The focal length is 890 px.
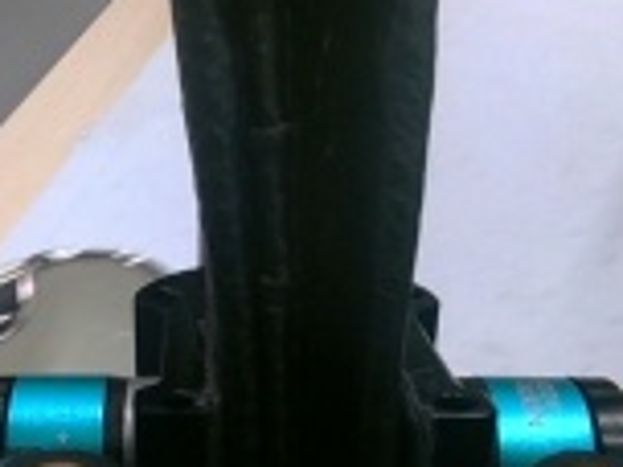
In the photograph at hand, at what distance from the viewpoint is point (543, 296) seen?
0.45 m

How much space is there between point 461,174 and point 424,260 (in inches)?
2.62

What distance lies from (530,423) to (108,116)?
1.621 ft

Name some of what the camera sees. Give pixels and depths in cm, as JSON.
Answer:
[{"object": "pouch", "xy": [305, 153], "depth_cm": 7.5}]

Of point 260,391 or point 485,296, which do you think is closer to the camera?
point 260,391

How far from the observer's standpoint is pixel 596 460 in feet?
0.27

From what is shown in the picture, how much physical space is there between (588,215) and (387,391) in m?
0.42

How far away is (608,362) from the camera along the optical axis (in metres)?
0.42

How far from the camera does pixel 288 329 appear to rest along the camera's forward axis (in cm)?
7.7

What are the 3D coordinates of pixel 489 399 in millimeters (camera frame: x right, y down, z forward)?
(17, 16, 87)

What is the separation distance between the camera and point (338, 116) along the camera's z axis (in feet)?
0.24

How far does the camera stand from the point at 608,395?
9.1cm

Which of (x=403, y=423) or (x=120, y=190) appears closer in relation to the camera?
(x=403, y=423)

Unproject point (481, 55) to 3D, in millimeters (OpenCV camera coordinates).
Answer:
(101, -107, 574)

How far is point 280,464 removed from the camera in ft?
0.26

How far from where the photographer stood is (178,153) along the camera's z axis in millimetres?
524

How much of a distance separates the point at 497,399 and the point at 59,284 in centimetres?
26.2
